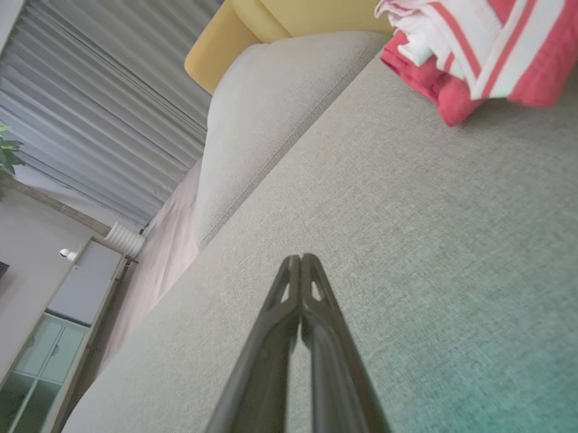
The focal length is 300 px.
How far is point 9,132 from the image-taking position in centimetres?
311.9

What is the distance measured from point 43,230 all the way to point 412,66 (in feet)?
11.89

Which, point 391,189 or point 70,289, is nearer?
point 391,189

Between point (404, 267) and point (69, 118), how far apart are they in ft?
13.20

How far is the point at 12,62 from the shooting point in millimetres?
2916

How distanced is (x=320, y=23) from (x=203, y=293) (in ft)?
2.81

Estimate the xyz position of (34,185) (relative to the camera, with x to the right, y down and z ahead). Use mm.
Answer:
(-2730, -332, 3219)

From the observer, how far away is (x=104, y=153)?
343.2cm

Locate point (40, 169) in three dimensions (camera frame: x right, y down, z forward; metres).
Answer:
(-2.795, -0.530, 3.390)

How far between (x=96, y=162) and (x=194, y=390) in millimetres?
3952

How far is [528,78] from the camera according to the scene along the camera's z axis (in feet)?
0.37

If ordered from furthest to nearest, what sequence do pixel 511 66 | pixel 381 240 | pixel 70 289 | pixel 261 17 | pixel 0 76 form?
1. pixel 0 76
2. pixel 70 289
3. pixel 261 17
4. pixel 381 240
5. pixel 511 66

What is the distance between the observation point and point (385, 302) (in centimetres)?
14.2

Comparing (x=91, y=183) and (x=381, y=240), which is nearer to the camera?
(x=381, y=240)

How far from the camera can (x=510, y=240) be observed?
11.7 centimetres

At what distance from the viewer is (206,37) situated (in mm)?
2387

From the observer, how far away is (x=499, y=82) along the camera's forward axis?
0.12 m

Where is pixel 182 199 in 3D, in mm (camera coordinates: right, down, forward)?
(-1043, -159, 2975)

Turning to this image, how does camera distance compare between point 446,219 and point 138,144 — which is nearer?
point 446,219

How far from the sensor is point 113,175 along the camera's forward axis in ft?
11.70

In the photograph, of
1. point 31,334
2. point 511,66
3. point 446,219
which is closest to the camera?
point 511,66

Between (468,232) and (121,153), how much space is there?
394.7 centimetres

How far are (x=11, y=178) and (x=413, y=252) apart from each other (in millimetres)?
3784
